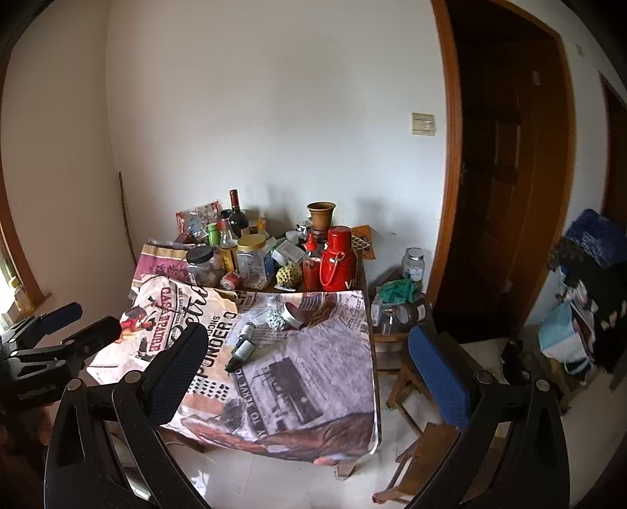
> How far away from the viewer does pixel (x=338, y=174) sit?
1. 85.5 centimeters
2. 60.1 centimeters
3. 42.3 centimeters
1. 85.5 centimeters
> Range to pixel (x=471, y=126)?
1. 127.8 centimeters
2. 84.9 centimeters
1. 127.8 centimeters
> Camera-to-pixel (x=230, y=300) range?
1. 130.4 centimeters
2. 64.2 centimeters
2. 64.2 centimeters
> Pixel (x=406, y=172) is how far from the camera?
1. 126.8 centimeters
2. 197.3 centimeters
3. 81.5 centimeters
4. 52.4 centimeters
3. 81.5 centimeters
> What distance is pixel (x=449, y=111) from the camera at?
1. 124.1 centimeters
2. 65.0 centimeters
2. 65.0 centimeters
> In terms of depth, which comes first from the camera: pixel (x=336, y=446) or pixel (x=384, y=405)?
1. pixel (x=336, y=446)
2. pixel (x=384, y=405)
1. pixel (x=336, y=446)
